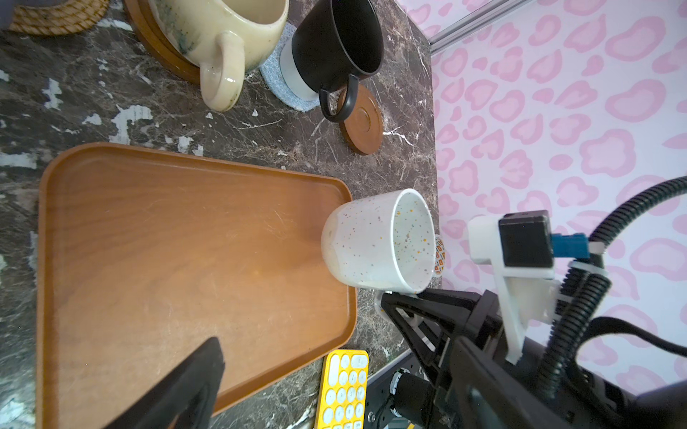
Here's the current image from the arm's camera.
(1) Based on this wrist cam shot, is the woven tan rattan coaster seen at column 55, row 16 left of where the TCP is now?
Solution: yes
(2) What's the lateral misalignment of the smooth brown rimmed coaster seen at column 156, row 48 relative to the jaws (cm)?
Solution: 15.0 to the left
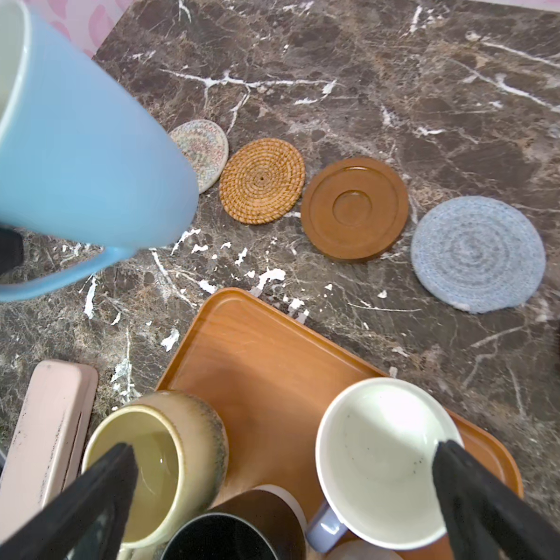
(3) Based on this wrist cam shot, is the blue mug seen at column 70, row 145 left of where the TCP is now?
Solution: yes
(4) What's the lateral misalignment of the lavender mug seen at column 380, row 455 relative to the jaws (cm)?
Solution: 8.3 to the right
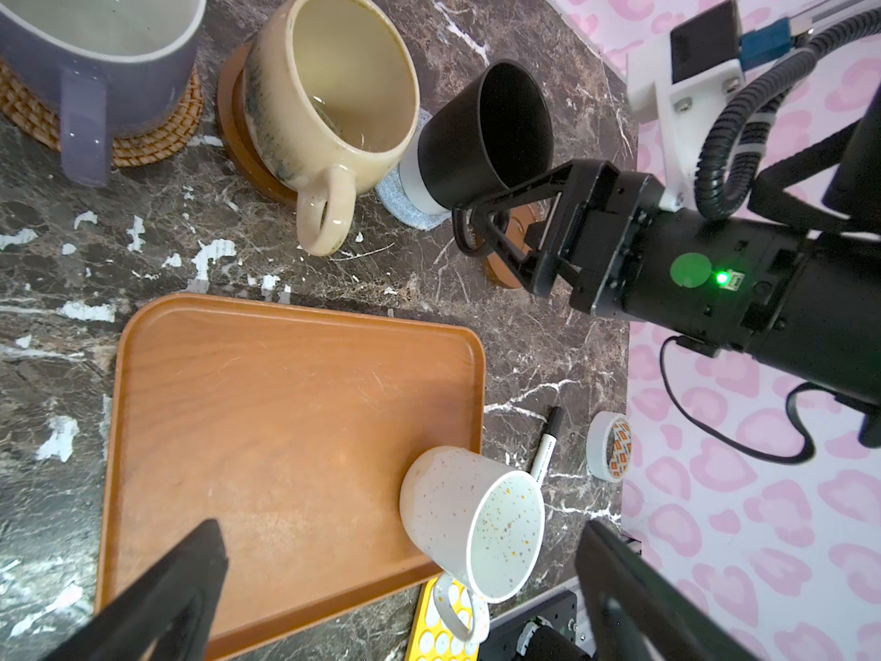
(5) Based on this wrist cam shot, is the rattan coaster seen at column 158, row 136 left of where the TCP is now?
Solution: yes
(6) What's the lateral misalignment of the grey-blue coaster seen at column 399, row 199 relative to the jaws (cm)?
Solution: 0.6 to the right
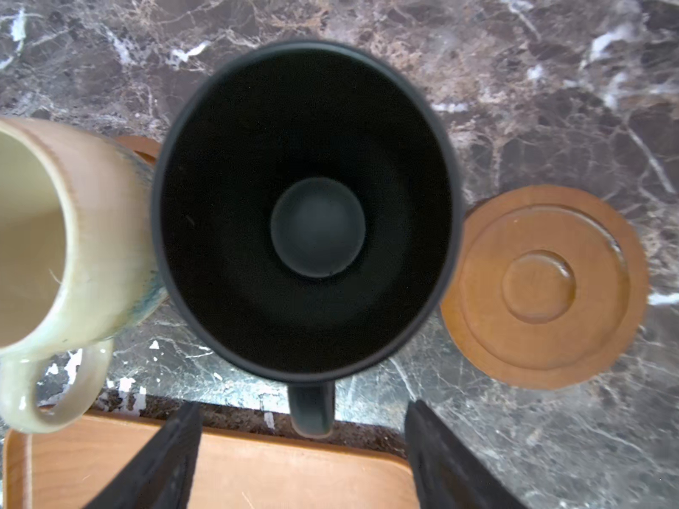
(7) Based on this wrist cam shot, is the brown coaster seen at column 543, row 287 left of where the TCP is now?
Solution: no
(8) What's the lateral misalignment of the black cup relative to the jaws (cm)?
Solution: 0.6 to the right
